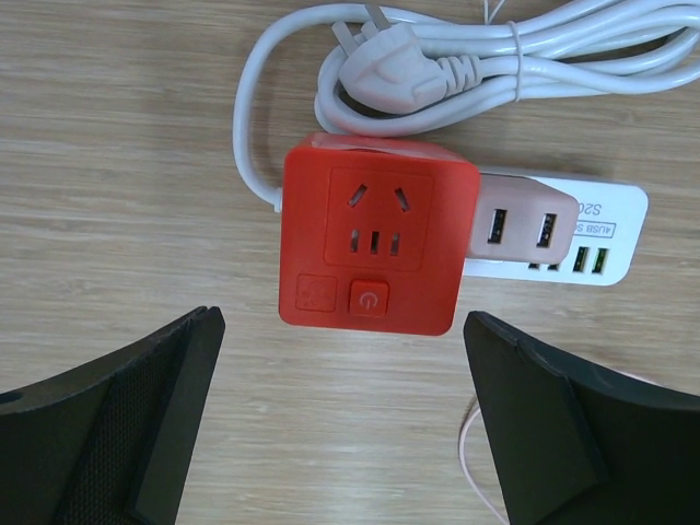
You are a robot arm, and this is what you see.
Operator: Is pixel (575, 123) at a shallower depth than pixel (384, 105)? Write 1 for yes and 0 for no.
Robot: 0
Operator: I'd like the distance from the camera to pixel (596, 138).
Robot: 21.0 cm.
Operator: Could you estimate how far pixel (325, 143) is from the camera?
Robot: 13.8 cm.
